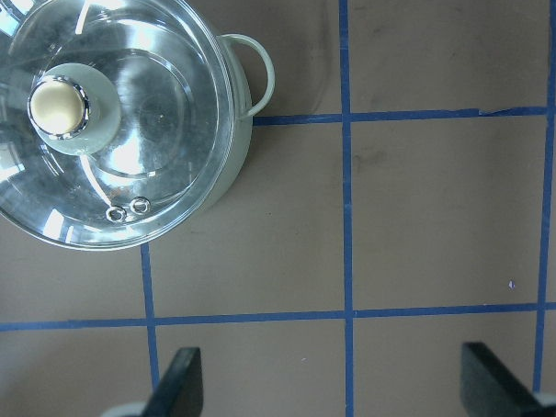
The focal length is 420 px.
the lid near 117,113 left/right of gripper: left
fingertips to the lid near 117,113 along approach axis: 18 cm
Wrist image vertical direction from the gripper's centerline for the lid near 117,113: up
